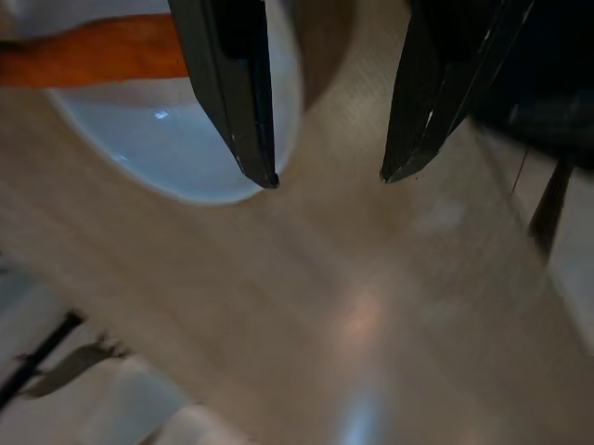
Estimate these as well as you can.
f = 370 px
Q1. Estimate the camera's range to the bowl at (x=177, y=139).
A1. 9.4 inches, roughly.

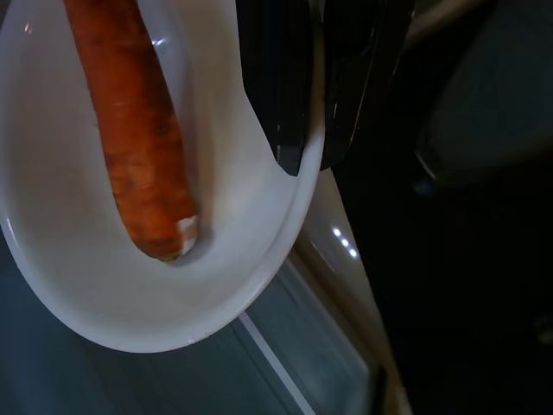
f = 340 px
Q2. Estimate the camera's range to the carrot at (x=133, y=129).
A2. 4.9 inches, roughly.

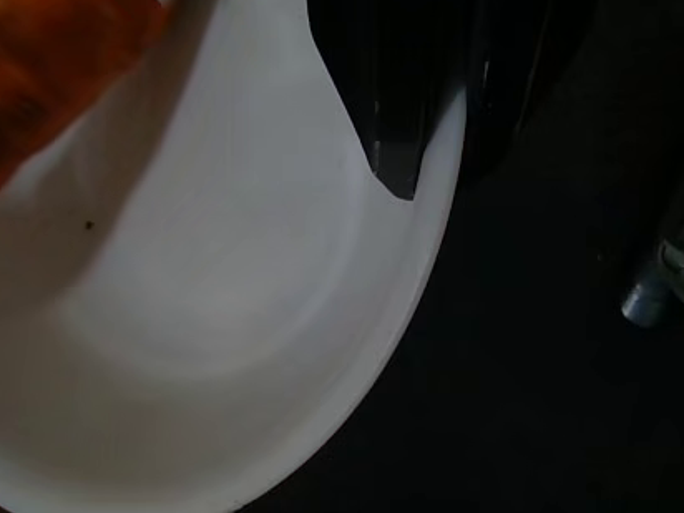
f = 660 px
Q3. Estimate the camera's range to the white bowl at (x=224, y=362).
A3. 5.5 inches, roughly.

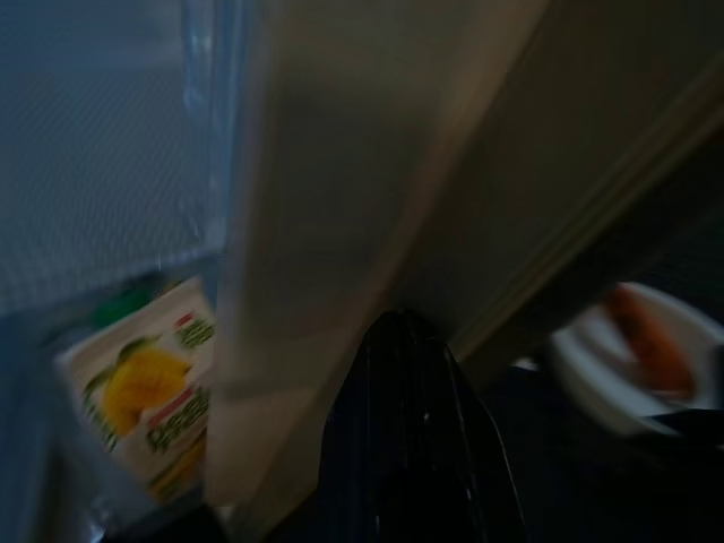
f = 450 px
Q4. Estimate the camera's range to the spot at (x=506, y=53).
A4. 2.7 inches, roughly.

